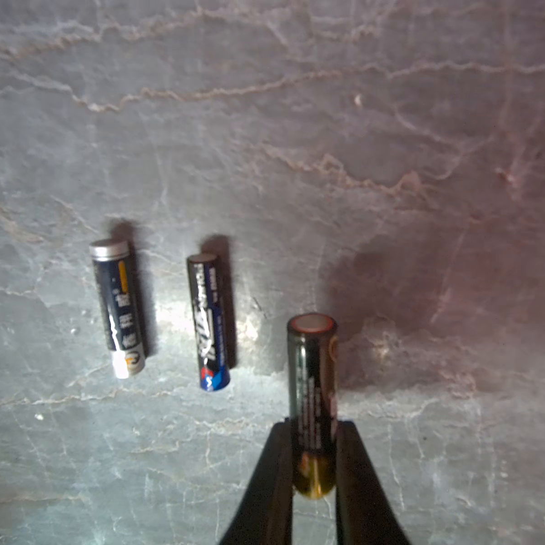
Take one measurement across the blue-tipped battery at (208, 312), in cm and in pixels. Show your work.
Real size ≈ 4.2 cm
Endpoints: (202, 253), (217, 389)
Size in pixels = √((217 − 202)² + (389 − 253)²) = 137 px
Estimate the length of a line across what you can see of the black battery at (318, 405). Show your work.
Real size ≈ 1.2 cm
Endpoints: (290, 405), (336, 405)
Size in pixels = 336 − 290 = 46 px
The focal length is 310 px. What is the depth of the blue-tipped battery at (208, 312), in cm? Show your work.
Depth = focal length × real size ÷ size in pixels = 310 × 4.2 ÷ 137 = 9.5 cm
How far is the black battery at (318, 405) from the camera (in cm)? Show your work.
Depth = focal length × real size ÷ size in pixels = 310 × 1.2 ÷ 46 = 8.1 cm
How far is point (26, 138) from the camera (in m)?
0.088
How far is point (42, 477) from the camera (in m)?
0.130
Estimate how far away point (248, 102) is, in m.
0.083
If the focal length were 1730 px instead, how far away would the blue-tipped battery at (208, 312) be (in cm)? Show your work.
Depth = focal length × real size ÷ size in pixels = 1730 × 4.2 ÷ 137 = 53.0 cm
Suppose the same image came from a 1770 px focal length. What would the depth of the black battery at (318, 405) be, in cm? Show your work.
Depth = focal length × real size ÷ size in pixels = 1770 × 1.2 ÷ 46 = 46.2 cm
